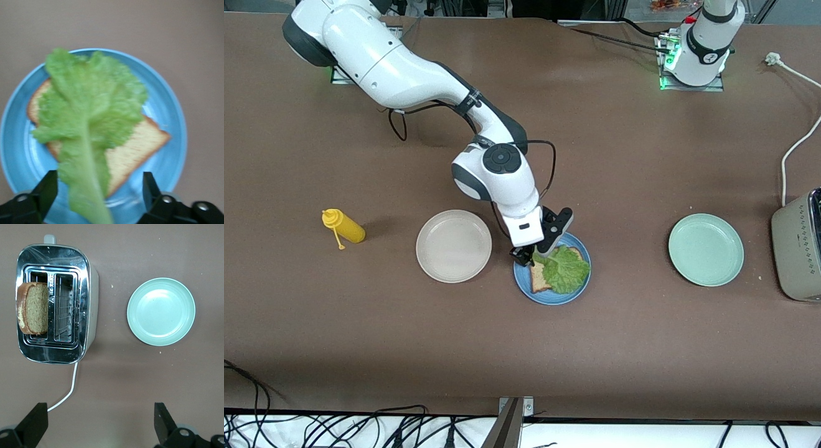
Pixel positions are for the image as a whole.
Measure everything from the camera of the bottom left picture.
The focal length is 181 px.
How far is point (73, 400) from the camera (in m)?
0.614
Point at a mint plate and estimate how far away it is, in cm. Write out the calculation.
Position in the image: (161, 311)
Endpoints: (126, 311), (195, 311)
Size in pixels = 195 - 126 = 69 px
True size ≈ 20.0 cm
Distance = focal length × true size / size in pixels = 181 × 20.0 / 69 = 52.5 cm
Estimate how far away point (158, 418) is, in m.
0.135
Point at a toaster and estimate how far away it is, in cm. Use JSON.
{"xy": [55, 303], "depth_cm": 37.6}
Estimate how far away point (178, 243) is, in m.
0.510
